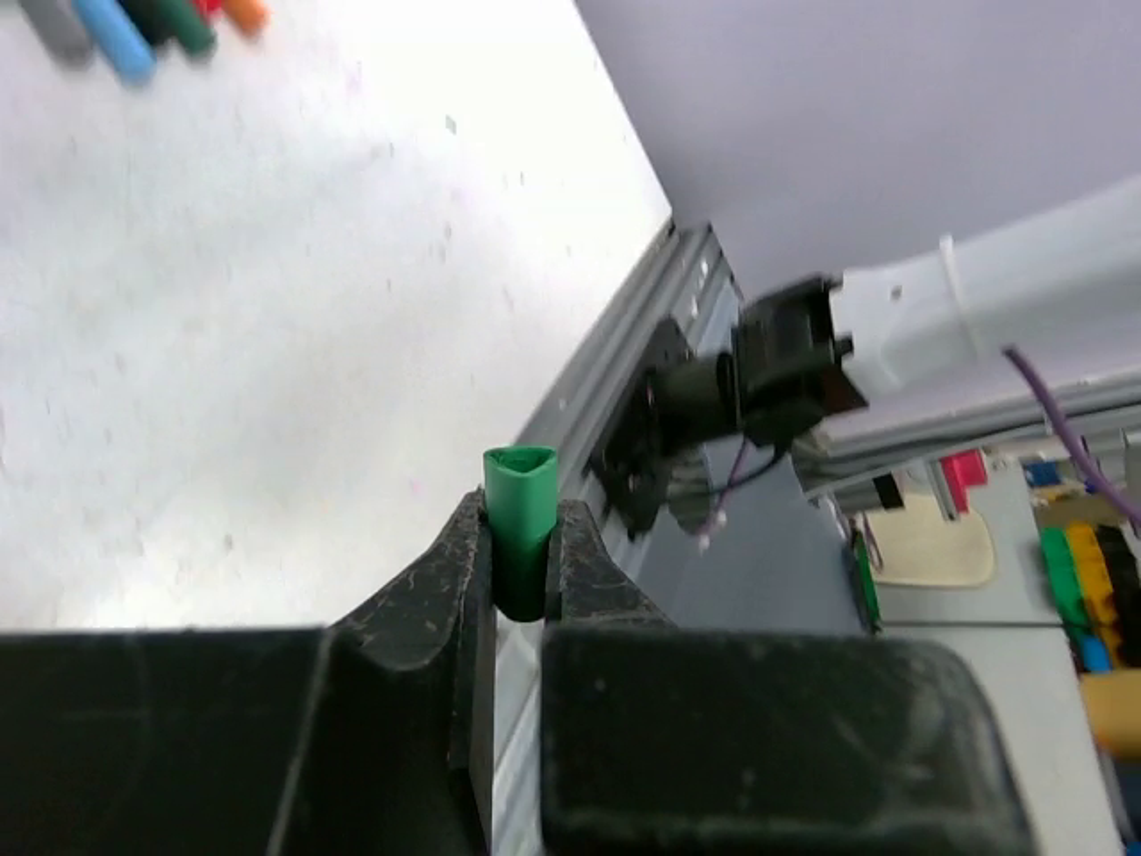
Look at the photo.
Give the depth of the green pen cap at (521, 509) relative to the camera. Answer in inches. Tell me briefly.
In camera coordinates, the green pen cap at (521, 509) has a depth of 4.6 in.
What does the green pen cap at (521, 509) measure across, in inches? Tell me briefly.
To fit around the green pen cap at (521, 509), the fingers should spread 0.4 in.
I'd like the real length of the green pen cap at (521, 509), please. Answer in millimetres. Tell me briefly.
Physically, the green pen cap at (521, 509) is about 31 mm in length.
